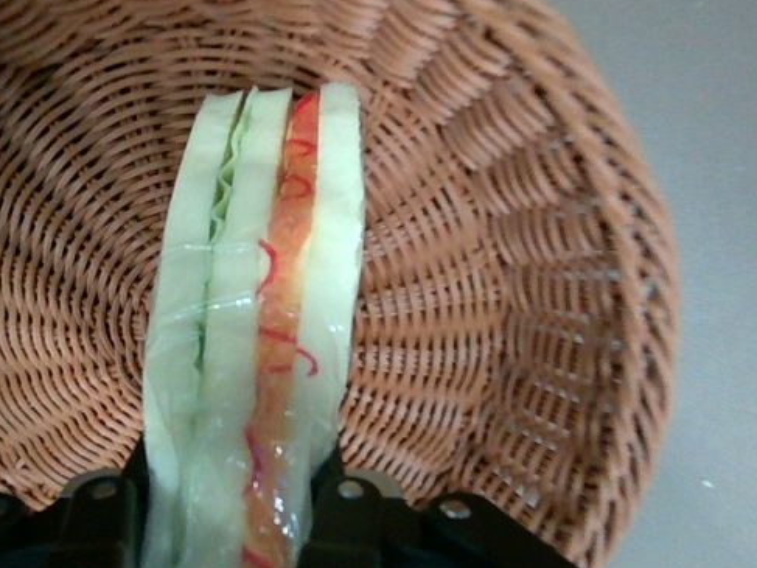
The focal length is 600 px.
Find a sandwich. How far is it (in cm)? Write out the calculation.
Position in the image: (252, 380)
Edge pixels: (147, 336), (349, 360)
Size in the image = √((349 - 147)² + (360 - 336)²) = 203 px
True size ≈ 4.7 cm
Depth = focal length · true size / size in the image = 600 · 4.7 / 203 = 13.9 cm
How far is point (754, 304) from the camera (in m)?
0.227
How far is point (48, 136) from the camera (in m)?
0.217
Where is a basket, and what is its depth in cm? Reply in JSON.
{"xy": [519, 176], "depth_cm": 18.9}
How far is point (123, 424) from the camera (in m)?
0.242
